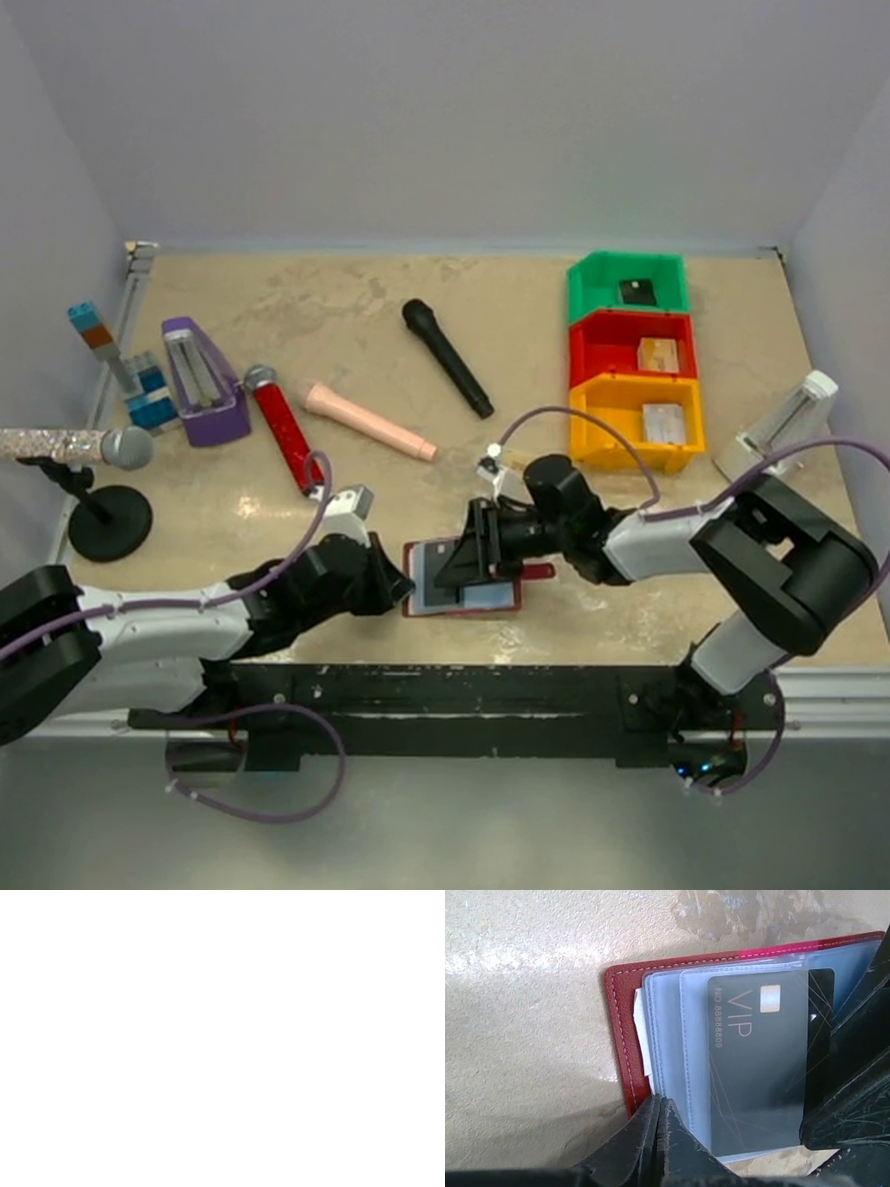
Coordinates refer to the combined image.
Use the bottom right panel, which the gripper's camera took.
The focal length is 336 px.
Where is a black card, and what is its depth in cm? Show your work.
Pixel: (759, 1056)
Edge pixels: (709, 1064), (824, 1061)
Size in the image = √((824 − 709)² + (1064 − 1061)²) = 115 px
Real size ≈ 5.2 cm
Distance = focal length × real size ÷ size in the image = 336 × 5.2 ÷ 115 = 15.2 cm
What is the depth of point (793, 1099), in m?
0.153
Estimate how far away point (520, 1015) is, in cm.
11.7
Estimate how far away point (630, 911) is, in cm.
13.8
